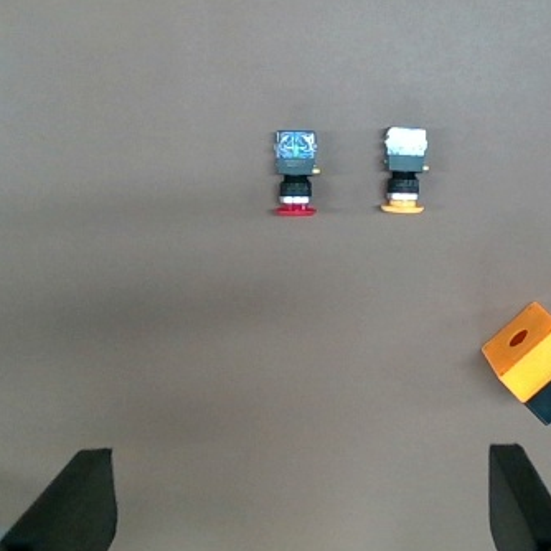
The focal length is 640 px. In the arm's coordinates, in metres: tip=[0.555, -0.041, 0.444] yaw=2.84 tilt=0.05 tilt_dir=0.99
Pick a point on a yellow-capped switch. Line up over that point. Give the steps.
Yellow-capped switch: at (535, 358)
Spot straight below the gripper: (333, 212)
Offset right in the image: about 0.175 m
Offset up in the image: about -0.122 m
Image right, in the arm's axes = (cos(yaw), sin(yaw)) = (cos(2.84), sin(2.84)) = (-0.955, 0.297)
Image up, in the arm's axes = (-sin(yaw), cos(yaw)) = (-0.297, -0.955)
Move = offset right * image right + offset up * image up = 0.175 * (-0.955, 0.297) + (-0.122) * (-0.297, -0.955) = (-0.131, 0.168) m
New position = tip + move = (0.555, -0.041) + (-0.131, 0.168) = (0.424, 0.127) m
Distance to move = sqrt((-0.131)^2 + 0.168^2) = 0.213 m
Lined up already (within 0.02 m)? 0.213 >= 0.02, so no
